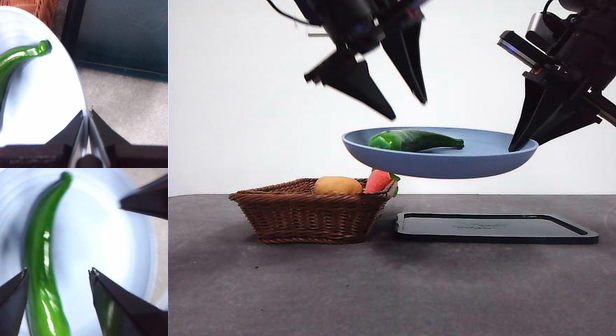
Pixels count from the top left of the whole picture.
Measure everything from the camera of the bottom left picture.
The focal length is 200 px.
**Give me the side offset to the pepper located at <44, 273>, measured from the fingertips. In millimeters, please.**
15 left

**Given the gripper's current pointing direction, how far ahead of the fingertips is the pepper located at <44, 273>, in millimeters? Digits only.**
46

